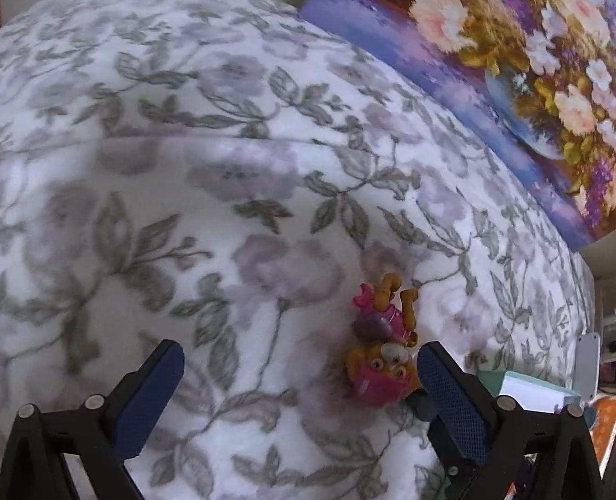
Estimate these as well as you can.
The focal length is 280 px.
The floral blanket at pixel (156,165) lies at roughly 16.0 cm from the camera.
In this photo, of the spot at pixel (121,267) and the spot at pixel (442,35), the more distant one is the spot at pixel (442,35).
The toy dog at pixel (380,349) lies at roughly 15.3 cm from the camera.
